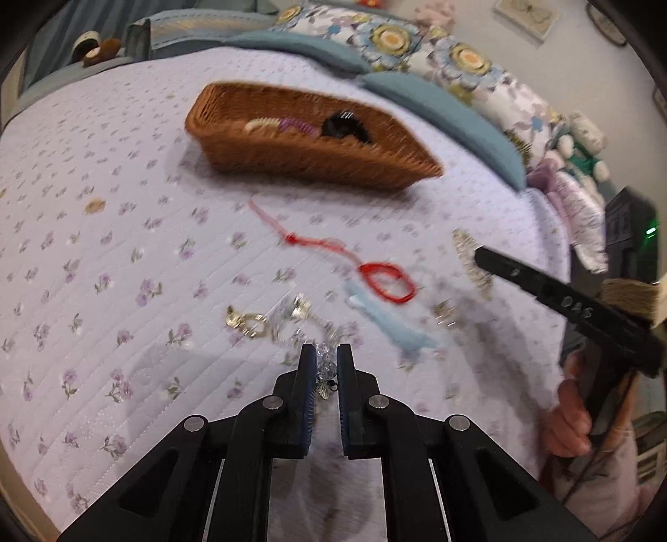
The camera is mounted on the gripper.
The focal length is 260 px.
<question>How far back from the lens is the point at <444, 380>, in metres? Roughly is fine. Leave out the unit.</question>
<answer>0.16</answer>
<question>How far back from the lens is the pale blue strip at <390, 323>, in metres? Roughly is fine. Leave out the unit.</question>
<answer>0.18</answer>
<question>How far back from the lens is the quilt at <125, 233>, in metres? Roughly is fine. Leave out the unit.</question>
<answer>0.14</answer>
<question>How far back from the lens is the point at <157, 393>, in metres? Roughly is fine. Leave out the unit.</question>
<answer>0.10</answer>
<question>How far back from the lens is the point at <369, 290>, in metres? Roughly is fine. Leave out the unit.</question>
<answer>0.19</answer>
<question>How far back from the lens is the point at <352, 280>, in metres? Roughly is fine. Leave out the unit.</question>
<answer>0.20</answer>
